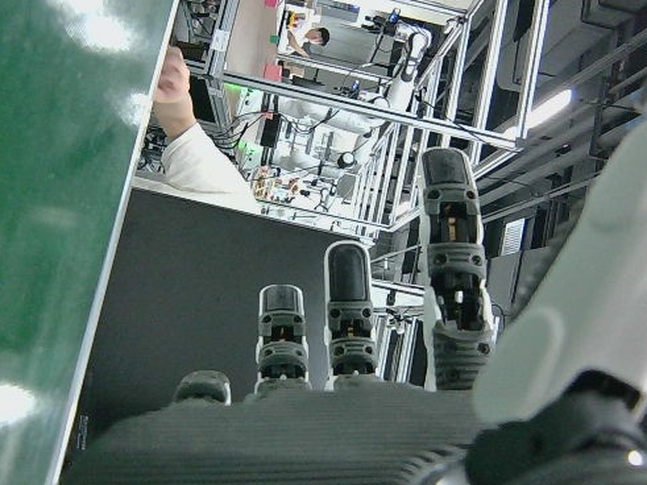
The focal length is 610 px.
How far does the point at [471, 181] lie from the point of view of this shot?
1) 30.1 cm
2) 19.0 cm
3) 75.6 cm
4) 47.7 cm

2

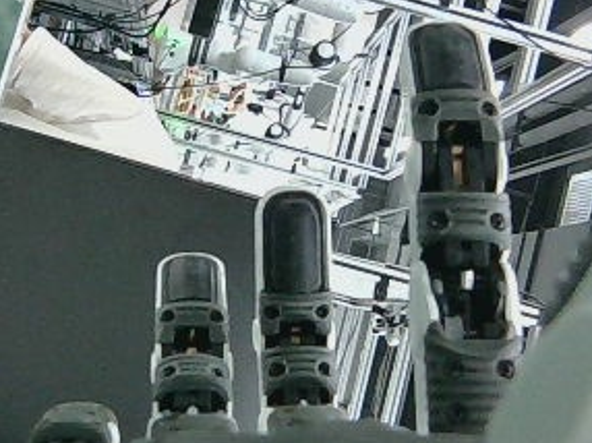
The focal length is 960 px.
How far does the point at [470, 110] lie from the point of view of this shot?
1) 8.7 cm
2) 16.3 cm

2

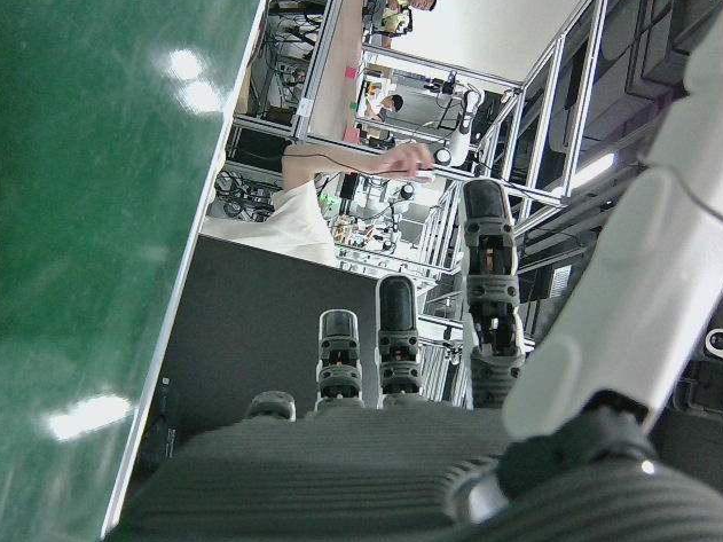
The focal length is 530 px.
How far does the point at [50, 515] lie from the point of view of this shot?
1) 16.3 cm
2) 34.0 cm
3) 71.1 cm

1

